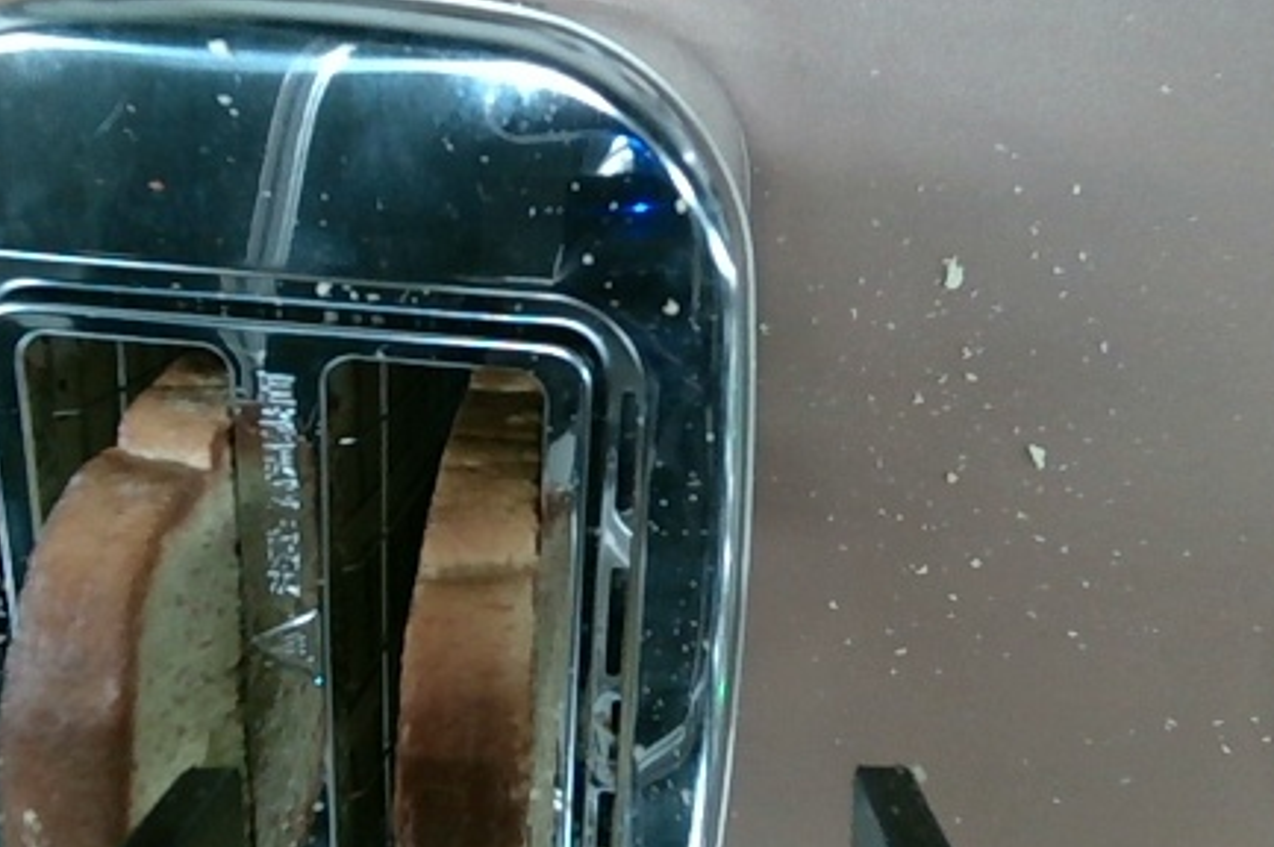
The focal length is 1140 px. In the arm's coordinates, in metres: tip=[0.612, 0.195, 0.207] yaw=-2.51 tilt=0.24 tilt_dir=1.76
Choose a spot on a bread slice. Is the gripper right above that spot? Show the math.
Bread slice: at (478, 736)
Where the gripper would land: (550, 799)
Gap right in the picture ≈ -0.009 m
Gap up in the picture ≈ 0.015 m
Picture right, in the arm's axes = (cos(yaw), sin(yaw)) = (cos(-2.51), sin(-2.51)) = (-0.807, -0.590)
Picture up, in the arm's axes = (-sin(yaw), cos(yaw)) = (0.590, -0.807)
Move = gap right * picture right + gap up * picture up = -0.009 * (-0.807, -0.590) + 0.015 * (0.590, -0.807) = (0.016, -0.007) m
New position = tip + move = (0.612, 0.195) + (0.016, -0.007) = (0.628, 0.188) m
Distance to move = sqrt(0.016^2 + (-0.007)^2) = 0.017 m
Lined up (within 0.02 m)? 0.017 < 0.02, so yes
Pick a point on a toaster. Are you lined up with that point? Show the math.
Toaster: at (354, 192)
Where the gripper would land: (550, 799)
Gap right in the picture ≈ -0.031 m
Gap up in the picture ≈ 0.083 m
Picture right, in the arm's axes = (cos(yaw), sin(yaw)) = (cos(-2.51), sin(-2.51)) = (-0.807, -0.590)
Picture up, in the arm's axes = (-sin(yaw), cos(yaw)) = (0.590, -0.807)
Move = gap right * picture right + gap up * picture up = -0.031 * (-0.807, -0.590) + 0.083 * (0.590, -0.807) = (0.074, -0.049) m
New position = tip + move = (0.612, 0.195) + (0.074, -0.049) = (0.686, 0.146) m
Distance to move = sqrt(0.074^2 + (-0.049)^2) = 0.089 m
Lined up (within 0.02 m)? 0.089 >= 0.02, so no
